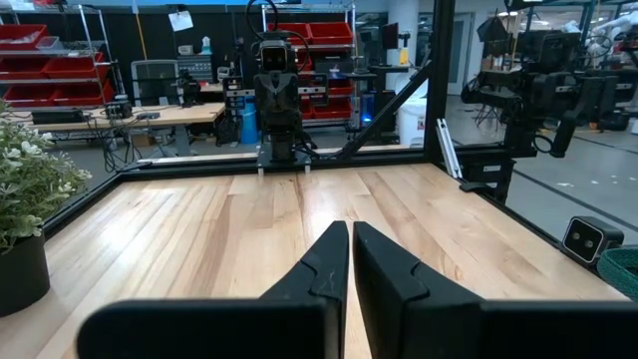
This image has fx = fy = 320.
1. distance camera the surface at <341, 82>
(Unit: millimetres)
4767mm
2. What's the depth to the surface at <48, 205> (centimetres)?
32.5cm
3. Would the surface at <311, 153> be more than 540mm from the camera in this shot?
yes
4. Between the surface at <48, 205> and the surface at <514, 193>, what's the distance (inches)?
122.3in
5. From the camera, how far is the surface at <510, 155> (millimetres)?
815mm
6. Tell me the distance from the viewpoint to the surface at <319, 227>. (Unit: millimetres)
507mm
